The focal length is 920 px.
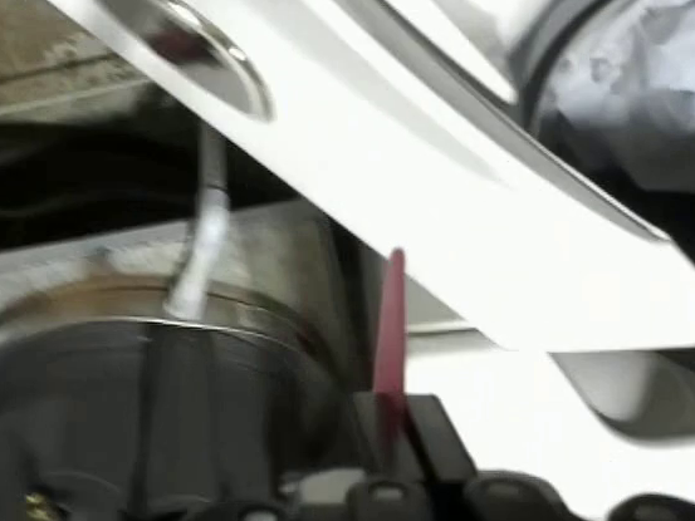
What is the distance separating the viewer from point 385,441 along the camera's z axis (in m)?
0.145

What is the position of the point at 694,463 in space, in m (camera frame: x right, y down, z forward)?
(0.208, 0.125, 0.581)

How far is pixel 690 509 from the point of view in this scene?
0.408ft

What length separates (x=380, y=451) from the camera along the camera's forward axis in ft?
0.471

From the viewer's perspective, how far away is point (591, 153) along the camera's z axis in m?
0.972

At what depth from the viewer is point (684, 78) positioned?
905 millimetres

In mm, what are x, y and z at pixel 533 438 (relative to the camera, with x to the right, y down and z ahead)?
(112, 109, 573)

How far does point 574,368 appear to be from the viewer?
592 millimetres

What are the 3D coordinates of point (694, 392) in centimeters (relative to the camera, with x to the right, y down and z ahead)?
(22.4, 8.8, 63.0)

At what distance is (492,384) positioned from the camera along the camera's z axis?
1.839ft

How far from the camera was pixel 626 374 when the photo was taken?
2.007ft

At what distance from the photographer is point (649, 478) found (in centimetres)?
58.2
